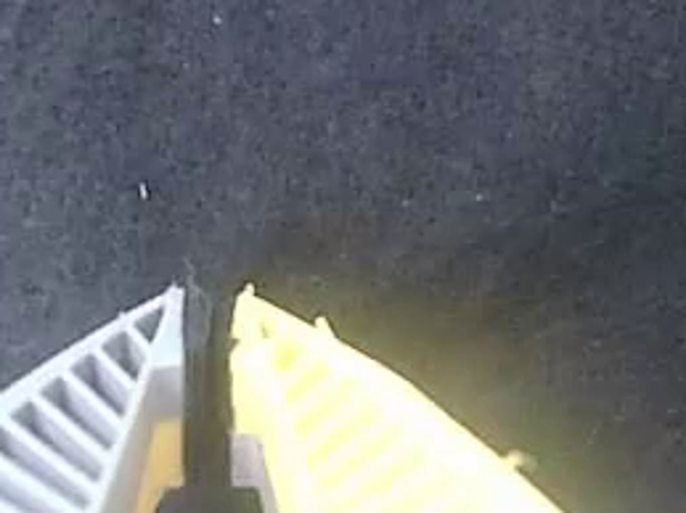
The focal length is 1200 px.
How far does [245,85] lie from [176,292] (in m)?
0.025

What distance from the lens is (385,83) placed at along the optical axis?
0.133 m

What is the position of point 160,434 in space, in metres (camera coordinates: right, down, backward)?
(-0.016, 0.016, -0.108)

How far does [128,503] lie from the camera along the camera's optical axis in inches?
3.86

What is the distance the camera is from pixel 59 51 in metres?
0.133

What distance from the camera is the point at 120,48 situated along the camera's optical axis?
0.133 metres

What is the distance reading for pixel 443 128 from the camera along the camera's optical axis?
133 millimetres

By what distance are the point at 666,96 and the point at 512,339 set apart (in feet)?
0.104

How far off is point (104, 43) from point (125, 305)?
0.096ft

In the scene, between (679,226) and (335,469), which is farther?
(679,226)

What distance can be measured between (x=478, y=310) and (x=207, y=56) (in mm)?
41

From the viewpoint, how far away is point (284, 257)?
0.438ft

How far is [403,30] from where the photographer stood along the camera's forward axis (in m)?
0.132

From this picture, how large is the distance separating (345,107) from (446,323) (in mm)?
26

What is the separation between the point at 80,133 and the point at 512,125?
0.048 m

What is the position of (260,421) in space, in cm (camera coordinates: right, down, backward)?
(-0.7, 1.4, -10.6)

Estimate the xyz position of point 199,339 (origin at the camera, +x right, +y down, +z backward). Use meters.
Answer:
(-0.016, 0.009, -0.133)

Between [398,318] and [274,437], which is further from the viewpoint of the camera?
[398,318]

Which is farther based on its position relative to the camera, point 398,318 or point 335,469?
point 398,318

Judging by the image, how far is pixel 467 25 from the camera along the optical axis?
0.132m

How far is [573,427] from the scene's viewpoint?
134mm
